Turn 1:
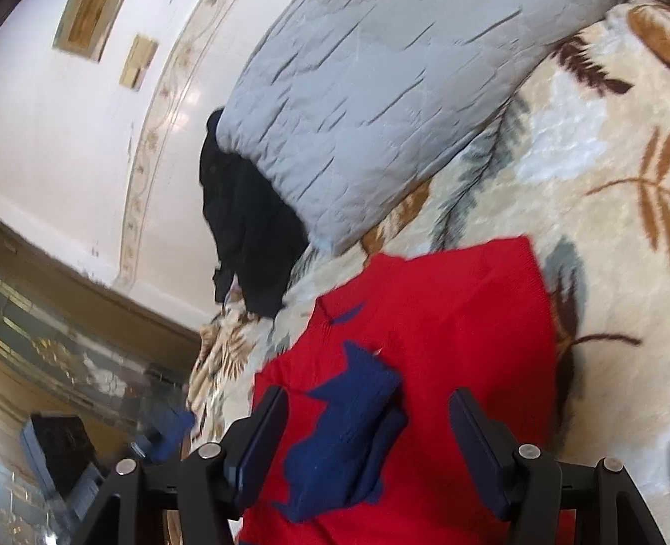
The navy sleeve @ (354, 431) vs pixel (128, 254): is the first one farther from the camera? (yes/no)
no
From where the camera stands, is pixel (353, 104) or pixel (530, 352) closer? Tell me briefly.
pixel (530, 352)
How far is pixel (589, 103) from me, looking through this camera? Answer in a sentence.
The camera is 15.8 cm from pixel (589, 103).
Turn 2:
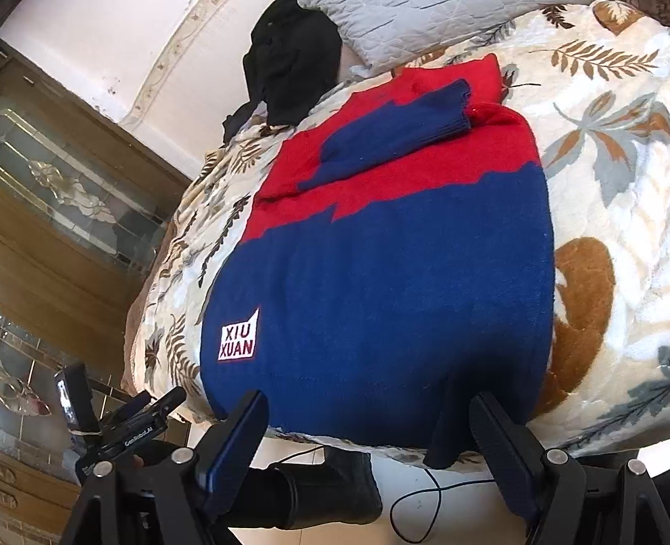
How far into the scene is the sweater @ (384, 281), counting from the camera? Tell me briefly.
Maybe 22.1 cm.
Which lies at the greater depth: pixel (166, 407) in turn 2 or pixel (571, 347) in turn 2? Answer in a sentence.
That would be pixel (166, 407) in turn 2.
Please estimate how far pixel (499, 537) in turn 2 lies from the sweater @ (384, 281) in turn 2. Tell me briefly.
Roughly 51.2 cm.
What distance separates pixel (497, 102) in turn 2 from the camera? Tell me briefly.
Depth: 26.8 cm.
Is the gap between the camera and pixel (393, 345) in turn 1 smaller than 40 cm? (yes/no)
yes
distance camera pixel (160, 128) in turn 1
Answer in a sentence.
It's about 75.2 cm away.
